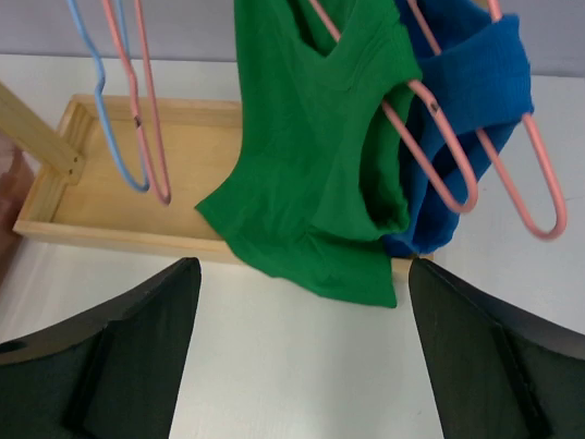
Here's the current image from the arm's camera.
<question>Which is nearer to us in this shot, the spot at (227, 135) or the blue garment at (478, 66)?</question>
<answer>the blue garment at (478, 66)</answer>
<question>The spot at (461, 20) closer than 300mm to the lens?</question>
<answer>yes</answer>
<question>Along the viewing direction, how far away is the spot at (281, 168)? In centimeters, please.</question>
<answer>about 59.9cm</answer>
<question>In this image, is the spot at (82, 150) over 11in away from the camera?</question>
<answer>yes</answer>
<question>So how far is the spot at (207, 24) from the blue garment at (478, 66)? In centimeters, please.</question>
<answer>about 58.4cm</answer>
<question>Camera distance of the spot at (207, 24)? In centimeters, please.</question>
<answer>about 67.7cm</answer>
